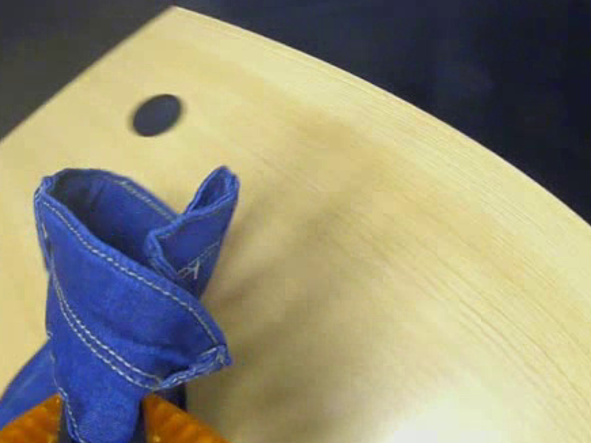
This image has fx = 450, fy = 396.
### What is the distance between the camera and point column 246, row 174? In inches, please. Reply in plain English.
In this image, the depth of point column 246, row 174 is roughly 13.4 in.

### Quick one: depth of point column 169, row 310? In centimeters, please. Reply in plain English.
From the viewpoint of this photo, point column 169, row 310 is 12.3 cm away.

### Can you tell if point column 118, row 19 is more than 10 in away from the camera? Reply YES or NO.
YES

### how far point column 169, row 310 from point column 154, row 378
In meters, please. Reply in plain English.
The 3D distance between point column 169, row 310 and point column 154, row 378 comes to 0.025 m.

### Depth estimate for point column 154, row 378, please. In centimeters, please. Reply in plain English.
The camera sees point column 154, row 378 at a depth of 12.1 cm.

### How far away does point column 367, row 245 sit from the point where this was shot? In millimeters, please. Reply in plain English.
In camera coordinates, point column 367, row 245 has a depth of 302 mm.

